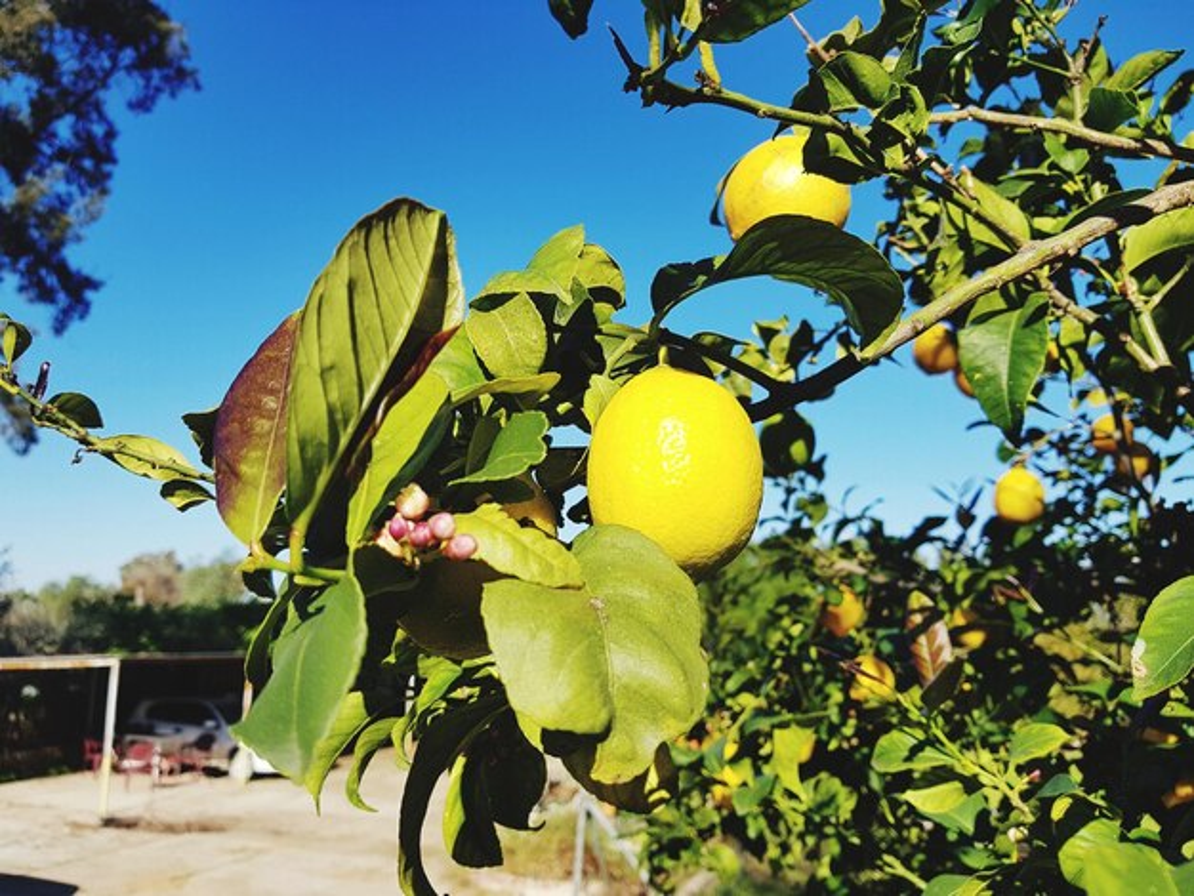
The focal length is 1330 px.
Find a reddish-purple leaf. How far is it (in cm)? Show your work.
Position in the image: (254, 437)
Opposite edges: (239, 538), (290, 315)
Span in pixels = sqrt((290 - 239)**2 + (538 - 315)**2) = 229 px
Physical span ~ 8.4 cm
Distance = focal length * physical span / span in pixels = 1330 * 8.4 / 229 = 48.8 cm
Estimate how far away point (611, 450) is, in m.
0.537
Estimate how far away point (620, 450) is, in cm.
53.2
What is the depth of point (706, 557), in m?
0.550
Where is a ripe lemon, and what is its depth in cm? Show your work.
Position in the image: (678, 468)
Opposite edges: (634, 378), (723, 563)
Span in pixels = sqrt((723 - 634)**2 + (563 - 378)**2) = 205 px
Physical span ~ 8.4 cm
Distance = focal length * physical span / span in pixels = 1330 * 8.4 / 205 = 54.5 cm
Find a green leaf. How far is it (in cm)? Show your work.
Position in the image: (363, 336)
Opposite edges: (290, 519), (424, 206)
Span in pixels = sqrt((424 - 290)**2 + (519 - 206)**2) = 340 px
Physical span ~ 11.2 cm
Distance = focal length * physical span / span in pixels = 1330 * 11.2 / 340 = 43.8 cm
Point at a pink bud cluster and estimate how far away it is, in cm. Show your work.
Position in the image: (424, 529)
Opposite edges: (391, 517), (475, 551)
Span in pixels = sqrt((475 - 391)**2 + (551 - 517)**2) = 91 px
Physical span ~ 3.1 cm
Distance = focal length * physical span / span in pixels = 1330 * 3.1 / 91 = 45.3 cm
